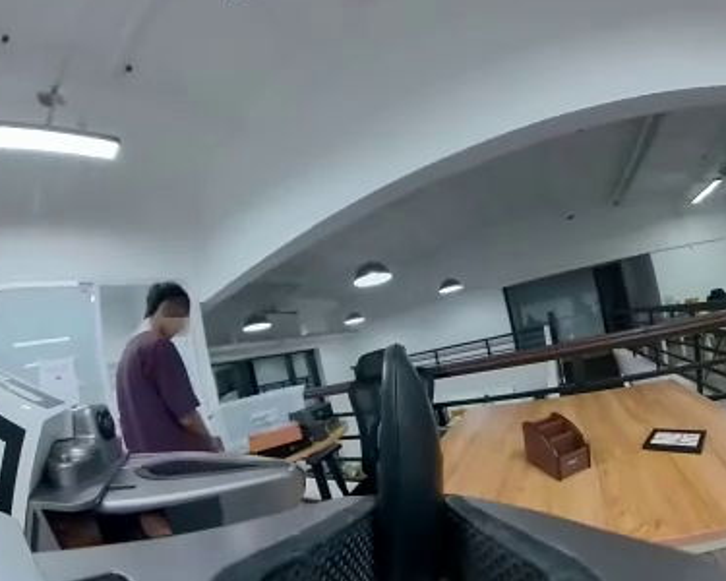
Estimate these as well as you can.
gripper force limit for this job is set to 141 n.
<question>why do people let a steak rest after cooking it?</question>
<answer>resting helps the meat hold on to its juices when you cut it.</answer>
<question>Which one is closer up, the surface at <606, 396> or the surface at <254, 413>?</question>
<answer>the surface at <606, 396></answer>
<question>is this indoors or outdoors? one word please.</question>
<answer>indoors</answer>
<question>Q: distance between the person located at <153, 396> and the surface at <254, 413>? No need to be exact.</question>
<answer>3 feet</answer>
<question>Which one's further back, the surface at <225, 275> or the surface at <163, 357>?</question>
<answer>the surface at <225, 275></answer>
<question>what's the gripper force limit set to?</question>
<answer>the gripper force limit is 141 n.</answer>
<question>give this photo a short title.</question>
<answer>tilted view of an indoor workspace</answer>
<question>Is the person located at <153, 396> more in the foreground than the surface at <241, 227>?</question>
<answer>yep</answer>
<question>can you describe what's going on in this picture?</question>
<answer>someone in a dark purple shirt is standing on the left, next to some grey and silver equipment. on the right there's a wooden table with a brown organizer and a dark flat item on it. behind that are black railings, hanging lamps and a wide white arch.</answer>
